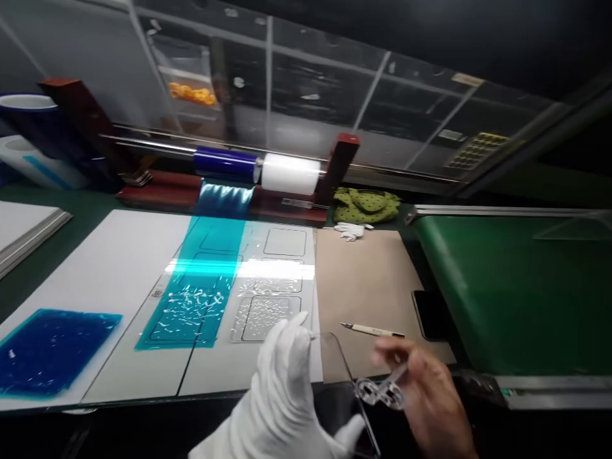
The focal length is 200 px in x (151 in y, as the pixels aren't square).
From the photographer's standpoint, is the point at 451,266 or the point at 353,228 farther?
the point at 353,228

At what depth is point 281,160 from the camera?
1.561 ft

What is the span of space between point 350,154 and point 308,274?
16.08 inches

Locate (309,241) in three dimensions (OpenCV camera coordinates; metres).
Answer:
(0.011, 0.050, 0.611)

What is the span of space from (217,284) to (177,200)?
334 mm

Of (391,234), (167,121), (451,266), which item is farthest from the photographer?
(391,234)

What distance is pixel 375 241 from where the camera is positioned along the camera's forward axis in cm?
63.8

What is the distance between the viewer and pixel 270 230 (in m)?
0.62

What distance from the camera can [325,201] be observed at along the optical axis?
1.966ft

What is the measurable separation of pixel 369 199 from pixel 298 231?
0.30 metres

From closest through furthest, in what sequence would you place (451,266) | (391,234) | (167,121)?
(451,266), (167,121), (391,234)

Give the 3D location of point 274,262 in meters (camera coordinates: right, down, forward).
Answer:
(-0.083, 0.120, 0.547)

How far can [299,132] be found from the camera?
23.58 inches

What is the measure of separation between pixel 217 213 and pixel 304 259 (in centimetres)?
28.4

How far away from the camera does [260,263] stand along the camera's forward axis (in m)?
0.54

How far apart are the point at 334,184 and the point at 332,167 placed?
6.8cm

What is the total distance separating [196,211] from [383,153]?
596 mm

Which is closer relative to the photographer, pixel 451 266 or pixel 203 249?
pixel 451 266

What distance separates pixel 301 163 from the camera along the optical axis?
0.48 metres

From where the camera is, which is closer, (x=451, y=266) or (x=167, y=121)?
(x=451, y=266)

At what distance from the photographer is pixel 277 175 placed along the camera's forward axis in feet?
1.59

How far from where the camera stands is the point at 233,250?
0.52 meters

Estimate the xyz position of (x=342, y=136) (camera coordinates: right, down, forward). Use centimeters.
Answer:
(8.0, -26.7, 42.1)
